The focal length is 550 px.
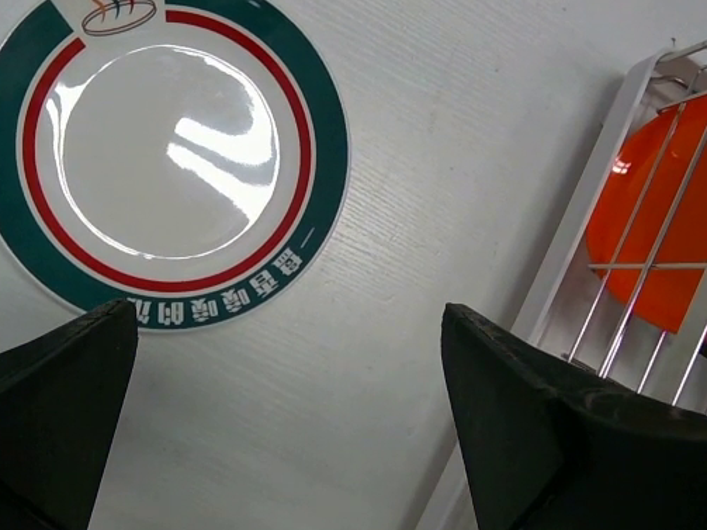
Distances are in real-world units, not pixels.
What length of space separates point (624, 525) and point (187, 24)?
31.3 centimetres

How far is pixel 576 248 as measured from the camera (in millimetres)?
376

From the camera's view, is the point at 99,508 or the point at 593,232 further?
the point at 593,232

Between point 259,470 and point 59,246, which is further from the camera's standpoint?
point 259,470

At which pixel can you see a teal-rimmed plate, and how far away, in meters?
(162, 142), 0.301 meters

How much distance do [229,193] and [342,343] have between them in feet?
0.371

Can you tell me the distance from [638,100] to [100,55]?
0.327 meters

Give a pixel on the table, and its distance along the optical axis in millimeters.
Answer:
[499, 51], 367 millimeters

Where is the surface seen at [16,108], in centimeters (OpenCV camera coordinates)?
(-18.1, -8.4, 27.9)

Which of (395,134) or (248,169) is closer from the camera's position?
(248,169)

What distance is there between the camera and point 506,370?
10.2cm

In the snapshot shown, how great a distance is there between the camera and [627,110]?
1.193 ft

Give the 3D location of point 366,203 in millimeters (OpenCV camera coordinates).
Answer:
(7, -38, 342)

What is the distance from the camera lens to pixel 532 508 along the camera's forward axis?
0.092 m

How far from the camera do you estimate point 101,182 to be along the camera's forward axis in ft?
0.960

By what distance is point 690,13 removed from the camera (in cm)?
40.9

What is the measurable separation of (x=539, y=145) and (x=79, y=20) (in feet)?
0.958

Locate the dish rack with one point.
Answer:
(569, 269)

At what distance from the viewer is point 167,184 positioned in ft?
0.992

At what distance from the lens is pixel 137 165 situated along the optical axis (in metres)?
0.298
